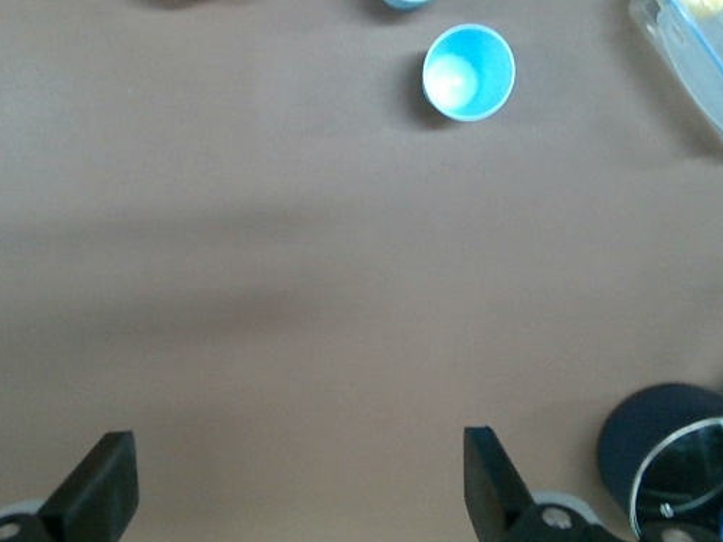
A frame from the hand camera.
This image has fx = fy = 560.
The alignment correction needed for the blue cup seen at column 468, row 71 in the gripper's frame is 138 mm to the right and 170 mm up.
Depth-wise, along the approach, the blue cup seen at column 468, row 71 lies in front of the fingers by 387 mm.
